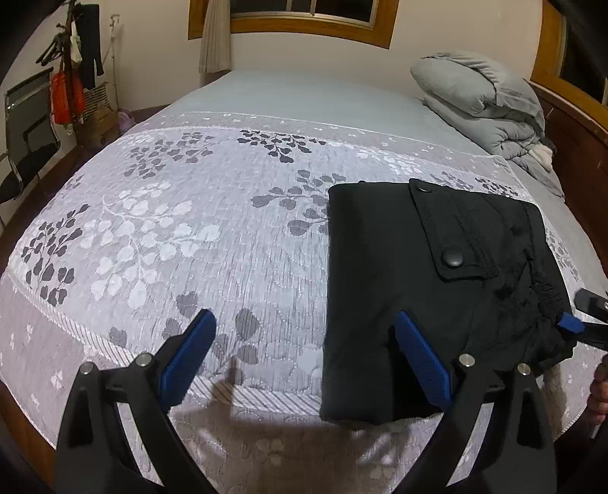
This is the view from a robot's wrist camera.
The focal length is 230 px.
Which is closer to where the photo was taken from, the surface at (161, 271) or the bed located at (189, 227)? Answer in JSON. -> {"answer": "surface at (161, 271)"}
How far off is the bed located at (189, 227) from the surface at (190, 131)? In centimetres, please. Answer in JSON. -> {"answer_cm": 34.4}
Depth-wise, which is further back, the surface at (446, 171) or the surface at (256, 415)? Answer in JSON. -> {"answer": "surface at (446, 171)"}
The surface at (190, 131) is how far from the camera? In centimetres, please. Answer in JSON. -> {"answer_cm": 44.3}
